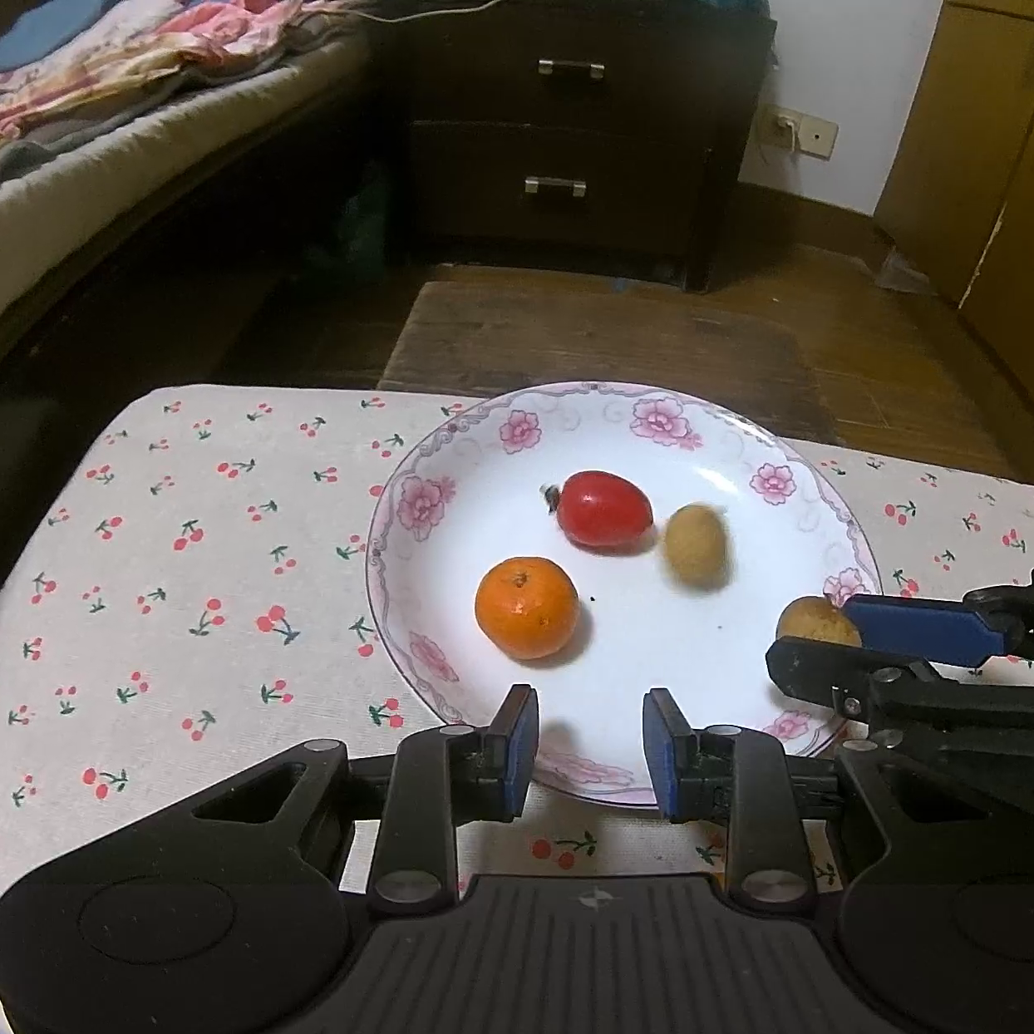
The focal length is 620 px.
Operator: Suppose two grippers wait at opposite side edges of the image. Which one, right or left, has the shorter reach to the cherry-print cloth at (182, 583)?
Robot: Left.
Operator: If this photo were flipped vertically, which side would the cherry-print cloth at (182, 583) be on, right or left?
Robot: Left.
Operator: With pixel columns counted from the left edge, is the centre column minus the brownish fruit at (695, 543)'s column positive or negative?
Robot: Negative.
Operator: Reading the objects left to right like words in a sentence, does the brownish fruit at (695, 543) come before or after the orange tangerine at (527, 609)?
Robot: After.
